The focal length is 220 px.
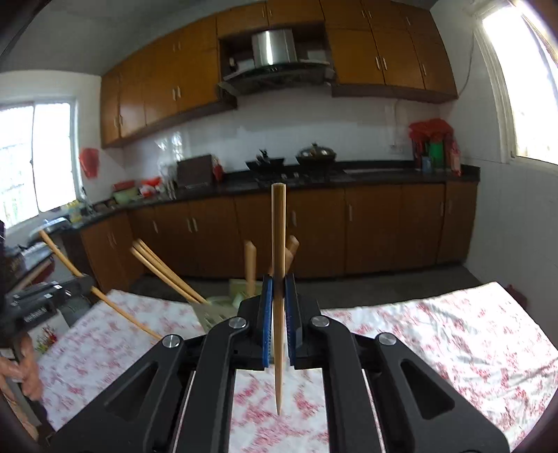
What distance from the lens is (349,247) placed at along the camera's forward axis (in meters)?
1.466

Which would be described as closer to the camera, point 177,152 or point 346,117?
point 346,117

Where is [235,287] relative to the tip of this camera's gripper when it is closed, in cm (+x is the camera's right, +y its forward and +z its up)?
(-7.2, 20.9, -6.4)

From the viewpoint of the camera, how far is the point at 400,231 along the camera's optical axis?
136.6 cm

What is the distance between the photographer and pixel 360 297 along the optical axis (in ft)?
4.460

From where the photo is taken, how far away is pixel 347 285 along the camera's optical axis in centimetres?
151.6

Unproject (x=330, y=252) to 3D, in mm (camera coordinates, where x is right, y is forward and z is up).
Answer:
(368, 1499, -185)

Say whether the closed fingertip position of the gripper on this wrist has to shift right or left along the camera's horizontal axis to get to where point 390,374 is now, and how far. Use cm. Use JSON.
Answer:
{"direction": "right", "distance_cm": 3.4}

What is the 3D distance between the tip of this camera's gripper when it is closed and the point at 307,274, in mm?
1506

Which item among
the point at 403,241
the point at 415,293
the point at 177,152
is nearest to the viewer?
the point at 415,293

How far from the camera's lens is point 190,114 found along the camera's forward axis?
5.421ft

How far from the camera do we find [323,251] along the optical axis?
59.13 inches

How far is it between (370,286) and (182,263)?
154.3cm

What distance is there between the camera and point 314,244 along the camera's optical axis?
1.493m

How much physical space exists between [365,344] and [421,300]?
1.532ft

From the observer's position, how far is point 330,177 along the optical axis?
145.4 centimetres

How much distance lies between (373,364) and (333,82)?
6.099 ft

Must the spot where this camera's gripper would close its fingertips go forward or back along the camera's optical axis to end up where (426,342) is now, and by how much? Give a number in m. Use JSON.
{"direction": "forward", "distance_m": 0.162}

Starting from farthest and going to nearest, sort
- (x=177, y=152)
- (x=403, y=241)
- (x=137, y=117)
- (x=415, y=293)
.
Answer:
(x=177, y=152), (x=137, y=117), (x=403, y=241), (x=415, y=293)

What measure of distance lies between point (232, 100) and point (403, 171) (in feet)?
5.300

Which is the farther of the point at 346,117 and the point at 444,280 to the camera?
the point at 346,117

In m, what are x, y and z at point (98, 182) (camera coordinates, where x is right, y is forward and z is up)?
(-2.023, 1.750, 0.494)

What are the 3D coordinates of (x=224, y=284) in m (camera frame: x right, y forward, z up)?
(-0.456, 1.714, -0.488)

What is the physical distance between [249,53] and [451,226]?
234.2 centimetres

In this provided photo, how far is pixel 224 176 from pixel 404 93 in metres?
1.846

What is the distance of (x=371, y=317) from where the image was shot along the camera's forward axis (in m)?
0.398

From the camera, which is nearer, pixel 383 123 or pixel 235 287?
pixel 235 287
